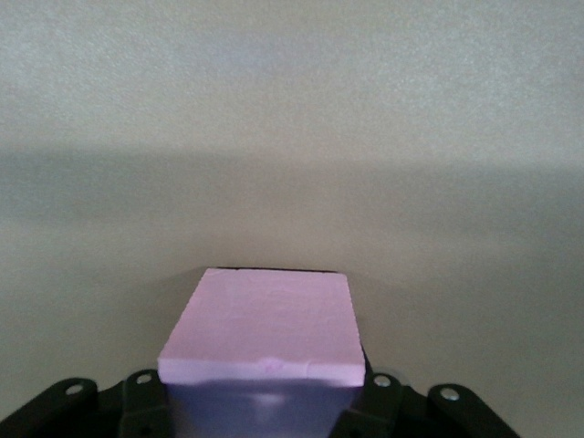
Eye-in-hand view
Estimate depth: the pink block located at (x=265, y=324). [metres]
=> Approx. 0.121 meters.
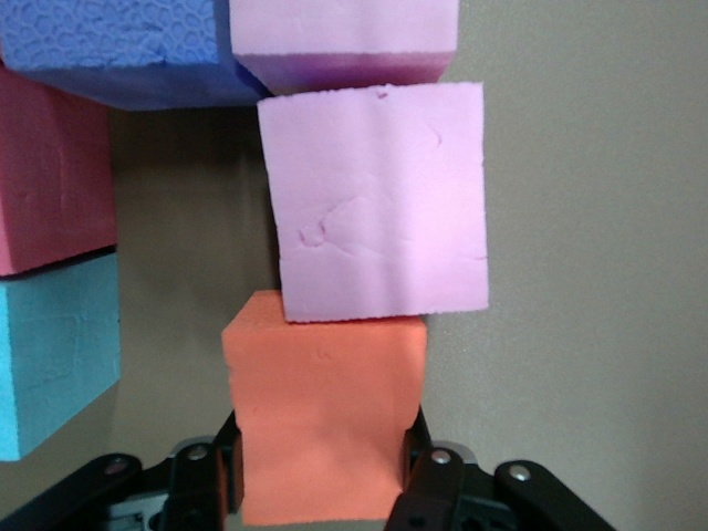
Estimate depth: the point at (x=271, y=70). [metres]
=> Approx. 0.123 meters.
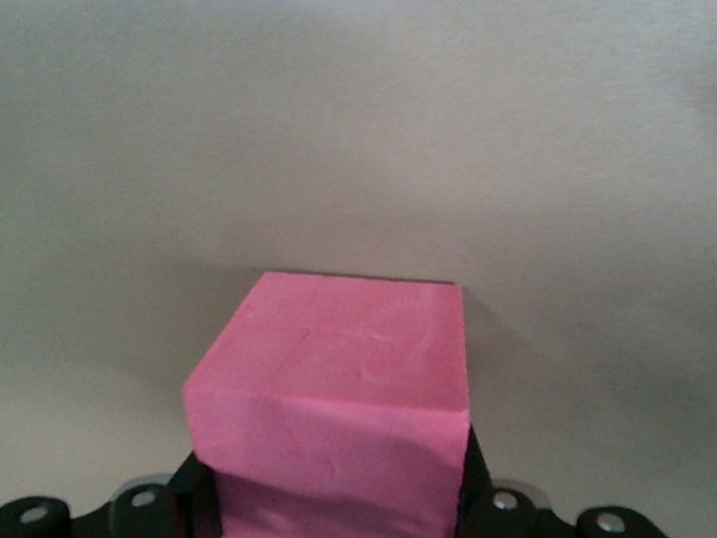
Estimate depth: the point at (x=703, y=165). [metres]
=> Approx. 0.141 meters.
